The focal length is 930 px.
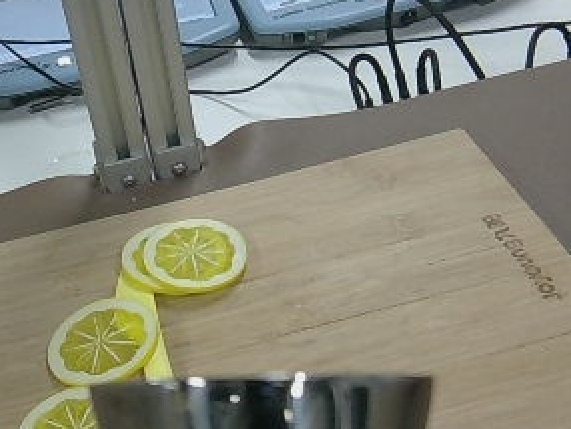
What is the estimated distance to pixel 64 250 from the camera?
530 mm

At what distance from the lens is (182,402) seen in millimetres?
96

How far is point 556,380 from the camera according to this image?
43.5cm

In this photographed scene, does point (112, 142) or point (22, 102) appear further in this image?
point (22, 102)

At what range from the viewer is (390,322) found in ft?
1.539

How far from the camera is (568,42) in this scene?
776 mm

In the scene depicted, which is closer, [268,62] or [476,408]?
[476,408]

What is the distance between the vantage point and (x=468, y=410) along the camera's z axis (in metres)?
0.425

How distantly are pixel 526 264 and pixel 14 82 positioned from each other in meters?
0.558

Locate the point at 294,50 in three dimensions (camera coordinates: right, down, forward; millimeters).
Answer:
(8, -160, 916)

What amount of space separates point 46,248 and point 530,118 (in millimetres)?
320

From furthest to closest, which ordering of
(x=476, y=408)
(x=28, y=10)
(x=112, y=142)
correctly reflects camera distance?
(x=28, y=10), (x=112, y=142), (x=476, y=408)

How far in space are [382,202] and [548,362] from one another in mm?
140

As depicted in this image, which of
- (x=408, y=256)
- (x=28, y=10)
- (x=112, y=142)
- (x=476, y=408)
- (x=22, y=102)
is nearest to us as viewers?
(x=476, y=408)

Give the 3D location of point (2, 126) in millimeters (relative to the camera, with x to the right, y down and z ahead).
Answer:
(-268, -84, 864)

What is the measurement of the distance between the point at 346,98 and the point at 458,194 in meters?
0.318

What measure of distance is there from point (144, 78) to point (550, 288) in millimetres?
255

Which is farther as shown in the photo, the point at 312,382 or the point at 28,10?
the point at 28,10

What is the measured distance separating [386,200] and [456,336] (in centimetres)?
11.0

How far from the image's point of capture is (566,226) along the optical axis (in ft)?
1.765

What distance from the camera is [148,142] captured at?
1.897 ft

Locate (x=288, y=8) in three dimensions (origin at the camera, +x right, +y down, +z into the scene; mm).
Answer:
(2, -204, 928)

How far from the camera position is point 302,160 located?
1.970 ft
